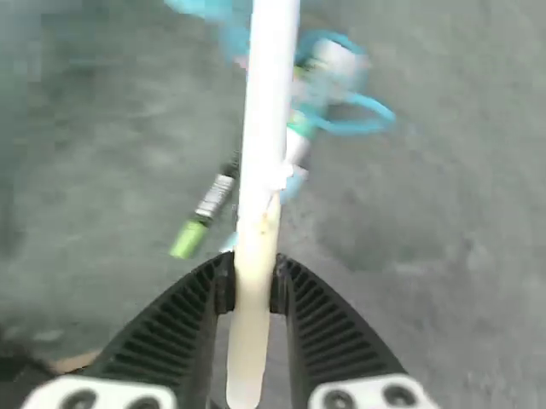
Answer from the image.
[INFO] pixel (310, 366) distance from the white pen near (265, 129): 0.07 meters
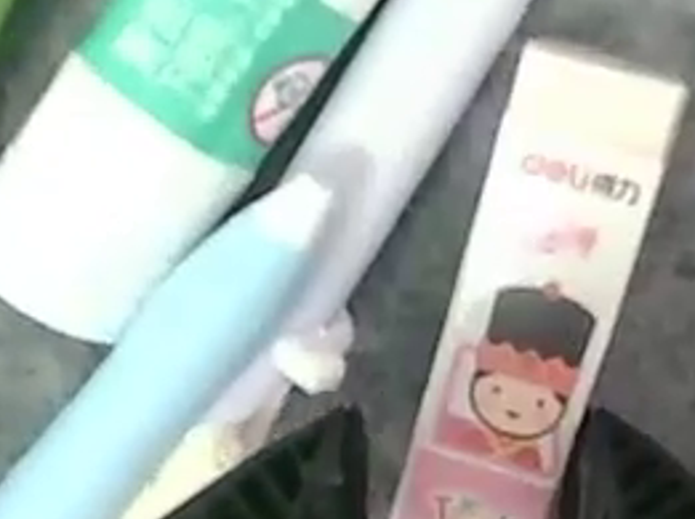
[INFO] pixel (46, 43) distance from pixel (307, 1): 0.03 meters
